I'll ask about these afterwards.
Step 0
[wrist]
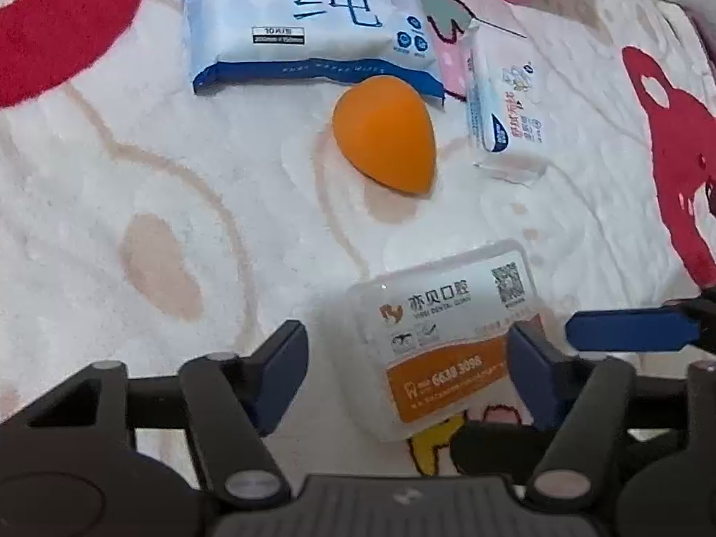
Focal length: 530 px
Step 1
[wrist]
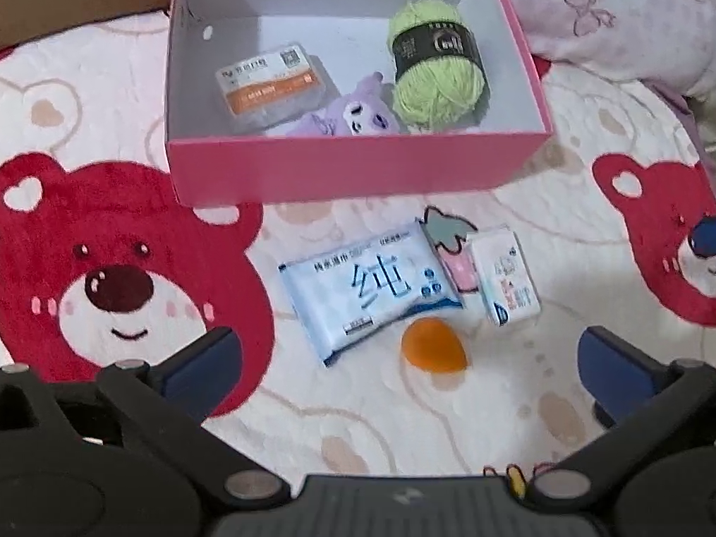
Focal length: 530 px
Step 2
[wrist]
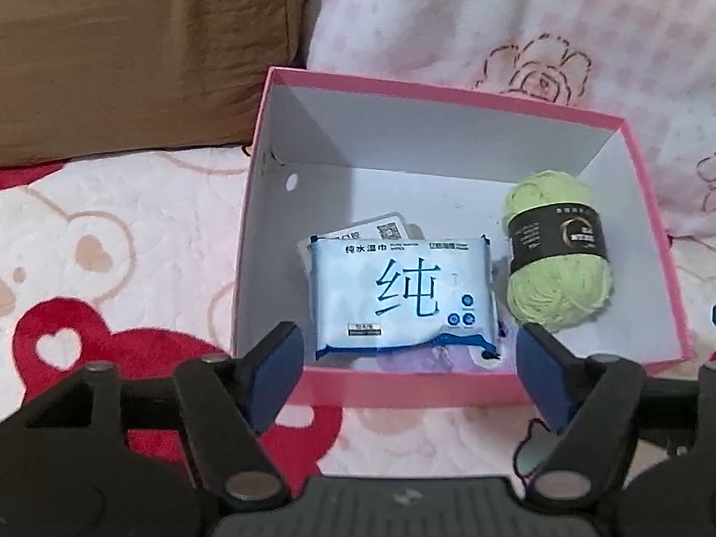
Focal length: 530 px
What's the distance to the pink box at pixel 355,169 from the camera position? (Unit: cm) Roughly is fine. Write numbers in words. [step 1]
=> thirty-nine centimetres
